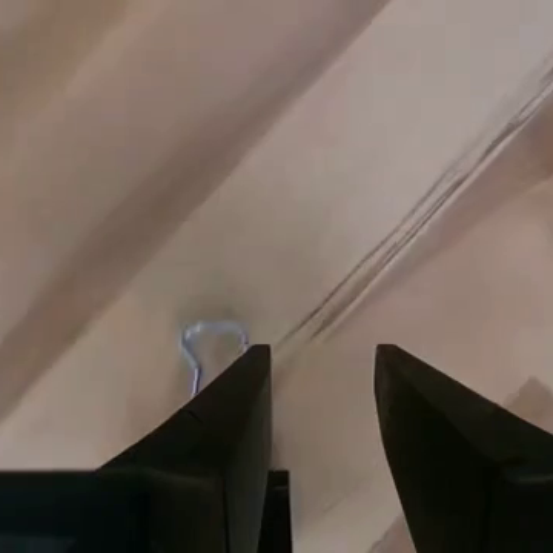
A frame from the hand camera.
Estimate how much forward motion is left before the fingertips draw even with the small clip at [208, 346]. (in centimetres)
The small clip at [208, 346]: 0.7 cm.

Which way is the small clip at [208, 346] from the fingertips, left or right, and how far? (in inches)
Roughly 1.1 in left.

